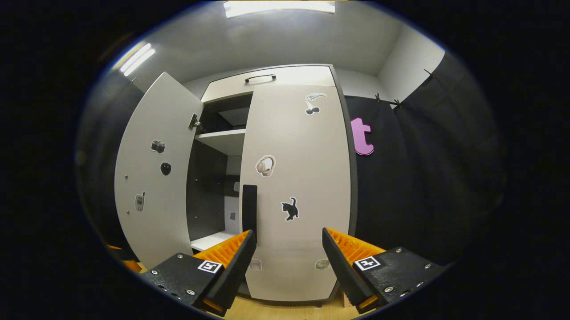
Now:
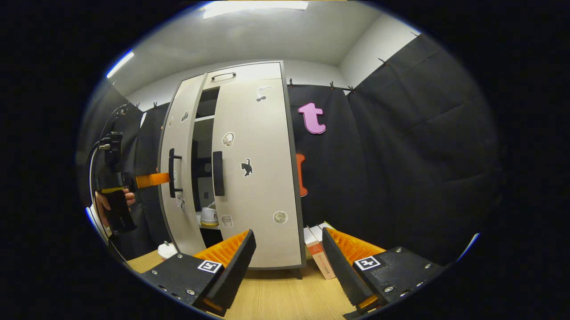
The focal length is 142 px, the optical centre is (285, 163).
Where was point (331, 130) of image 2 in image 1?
[380, 152]
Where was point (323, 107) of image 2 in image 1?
[370, 124]
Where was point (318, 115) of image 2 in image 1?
[365, 133]
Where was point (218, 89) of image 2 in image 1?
[251, 95]
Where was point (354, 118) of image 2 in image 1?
[402, 137]
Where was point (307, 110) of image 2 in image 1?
[354, 126]
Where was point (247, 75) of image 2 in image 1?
[289, 80]
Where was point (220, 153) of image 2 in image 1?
[253, 188]
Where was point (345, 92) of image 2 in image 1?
[392, 107]
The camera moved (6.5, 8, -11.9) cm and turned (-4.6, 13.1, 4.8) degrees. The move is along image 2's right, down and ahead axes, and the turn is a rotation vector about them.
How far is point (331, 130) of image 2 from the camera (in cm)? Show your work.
In image 1: (380, 152)
Lens distortion: too large to triangulate
Estimated depth ≈ 98.2 cm
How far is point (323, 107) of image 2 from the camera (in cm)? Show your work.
In image 1: (370, 124)
Lens distortion: too large to triangulate
Estimated depth ≈ 103.0 cm
